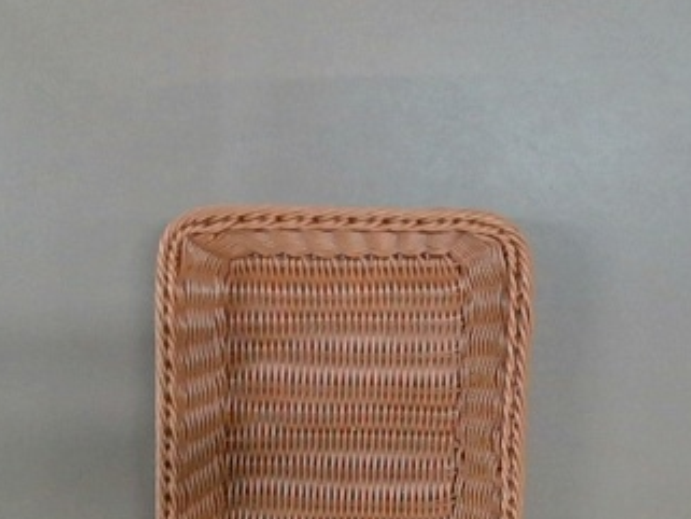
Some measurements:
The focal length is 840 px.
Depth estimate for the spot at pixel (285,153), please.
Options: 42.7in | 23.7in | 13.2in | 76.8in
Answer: 23.7in
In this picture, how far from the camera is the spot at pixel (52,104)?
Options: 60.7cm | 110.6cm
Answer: 60.7cm
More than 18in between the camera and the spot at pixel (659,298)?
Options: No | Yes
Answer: Yes
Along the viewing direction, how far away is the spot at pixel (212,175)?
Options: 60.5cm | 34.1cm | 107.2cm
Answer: 60.5cm
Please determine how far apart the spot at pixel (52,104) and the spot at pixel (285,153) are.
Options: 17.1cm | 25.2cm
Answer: 17.1cm
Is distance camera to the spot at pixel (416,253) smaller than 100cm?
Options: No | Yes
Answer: Yes
